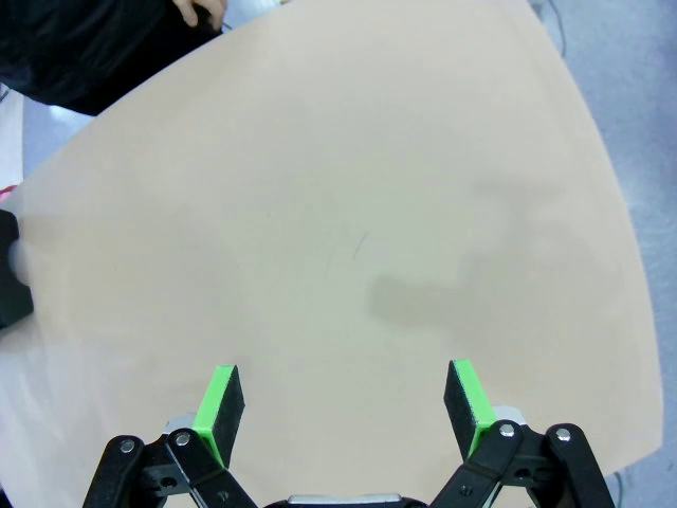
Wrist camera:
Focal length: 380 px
Is the camera closer to the surface at (62, 65) than to the surface at (347, 37)? True or false?

false

How far is the surface at (581, 296) from where the picture was taken? Roughly is fine.

approx. 0.30 meters

Give the depth of the surface at (216, 105) relative to the camera. Roughly is fine.

approx. 0.37 meters

